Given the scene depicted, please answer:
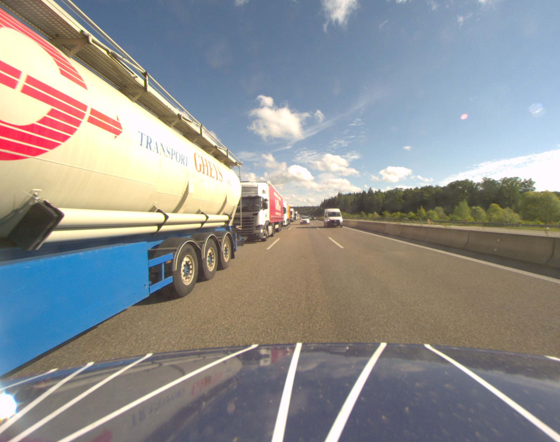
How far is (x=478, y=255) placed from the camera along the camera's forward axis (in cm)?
894

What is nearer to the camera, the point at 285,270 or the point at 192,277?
the point at 192,277

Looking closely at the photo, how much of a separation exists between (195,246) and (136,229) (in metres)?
2.27

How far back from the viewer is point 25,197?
7.91ft

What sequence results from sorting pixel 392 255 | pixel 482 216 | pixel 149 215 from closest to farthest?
pixel 149 215 → pixel 392 255 → pixel 482 216

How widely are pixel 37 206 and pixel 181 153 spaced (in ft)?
9.53

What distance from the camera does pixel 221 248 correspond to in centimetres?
728

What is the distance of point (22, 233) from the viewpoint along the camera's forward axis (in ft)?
8.00

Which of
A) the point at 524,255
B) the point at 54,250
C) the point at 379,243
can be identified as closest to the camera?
the point at 54,250

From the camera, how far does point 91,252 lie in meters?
3.19

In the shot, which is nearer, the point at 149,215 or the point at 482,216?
the point at 149,215

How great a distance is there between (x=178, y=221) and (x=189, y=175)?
0.98 meters

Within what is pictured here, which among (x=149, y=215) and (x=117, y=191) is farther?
(x=149, y=215)

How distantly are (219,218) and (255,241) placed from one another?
9556mm

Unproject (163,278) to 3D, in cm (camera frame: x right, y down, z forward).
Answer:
(-197, 98, 444)

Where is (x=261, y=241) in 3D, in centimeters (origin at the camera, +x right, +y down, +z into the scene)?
(-118, 139, 1724)

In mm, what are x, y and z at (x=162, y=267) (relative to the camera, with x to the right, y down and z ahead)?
(-1896, 768, 4269)

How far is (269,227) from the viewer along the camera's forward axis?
1814 cm

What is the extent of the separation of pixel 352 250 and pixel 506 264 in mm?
5739

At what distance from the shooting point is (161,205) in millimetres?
4529

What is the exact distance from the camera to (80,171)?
2795 millimetres

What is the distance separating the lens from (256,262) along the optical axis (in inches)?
370

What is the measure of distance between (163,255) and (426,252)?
10.1 metres
